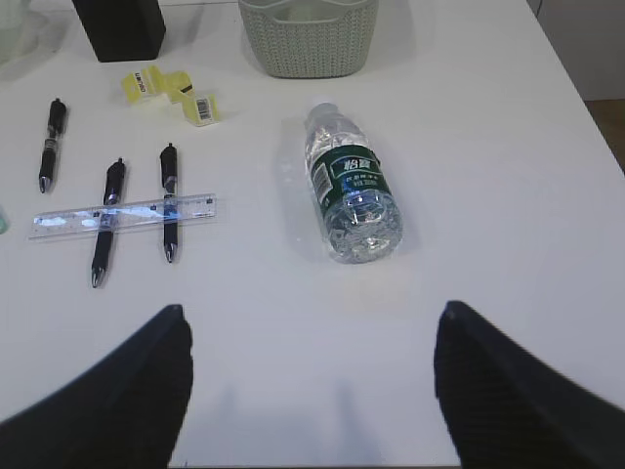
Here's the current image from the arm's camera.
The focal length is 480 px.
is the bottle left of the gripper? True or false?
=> false
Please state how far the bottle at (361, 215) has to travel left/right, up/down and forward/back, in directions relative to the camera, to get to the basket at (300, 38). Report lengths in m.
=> 0.050 left / 0.185 up / 0.146 forward
